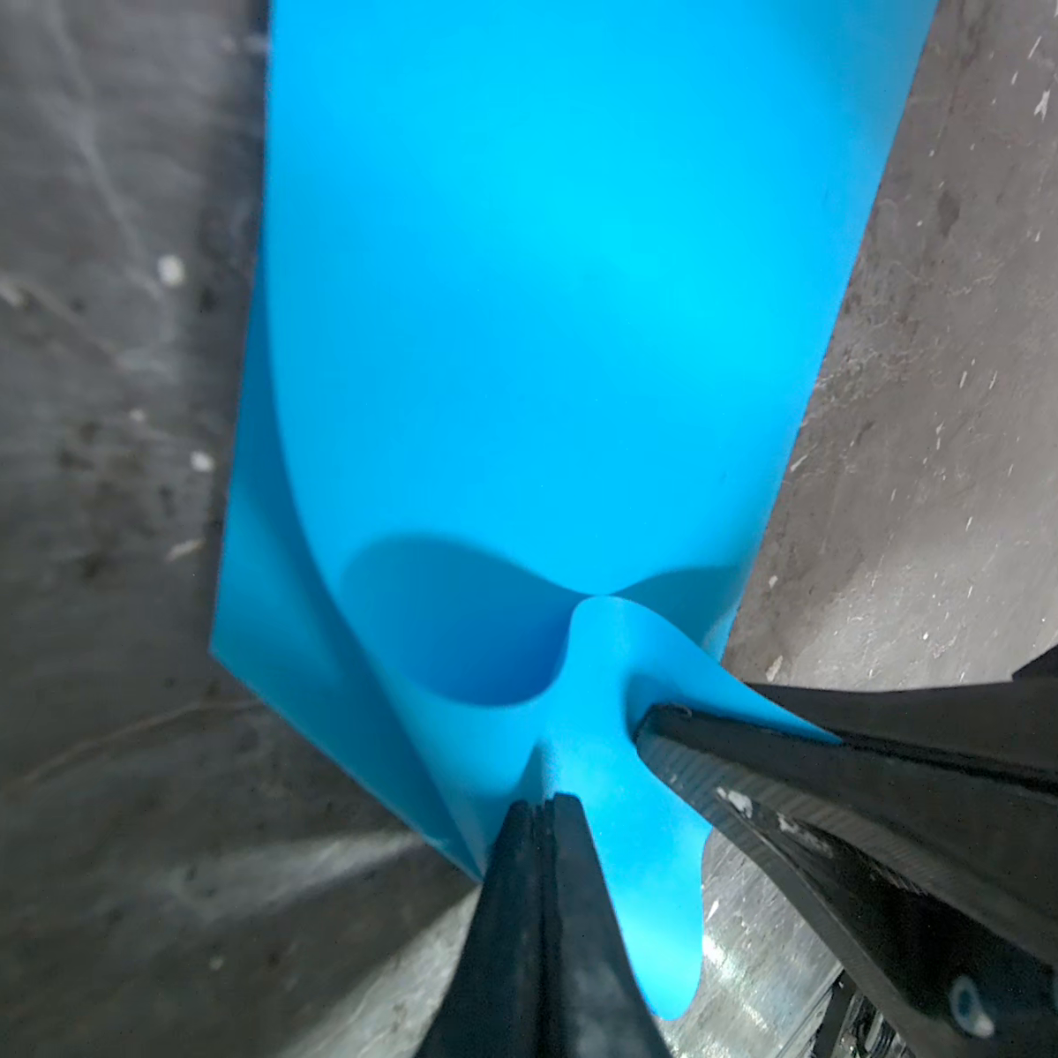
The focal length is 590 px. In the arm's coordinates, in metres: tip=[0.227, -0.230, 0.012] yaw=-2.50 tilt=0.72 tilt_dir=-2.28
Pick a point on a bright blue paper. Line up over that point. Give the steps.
Bright blue paper: pixel (572, 191)
Going straight down, the gripper lands at: (521, 826)
Error right in the picture: about 0.003 m
Error up in the picture: about 0.088 m
Picture right, in the arm's axes = (cos(yaw), sin(yaw)) = (cos(-2.50), sin(-2.50)) = (-0.801, -0.598)
Picture up, in the arm's axes = (-sin(yaw), cos(yaw)) = (0.598, -0.801)
Move = error right * picture right + error up * picture up = 0.003 * (-0.801, -0.598) + 0.088 * (0.598, -0.801) = (0.050, -0.072) m
New position = tip + move = (0.227, -0.230) + (0.050, -0.072) = (0.277, -0.302) m
Distance to move = sqrt(0.050^2 + (-0.072)^2) = 0.088 m
Lined up already (within 0.02 m)? 0.088 >= 0.02, so no
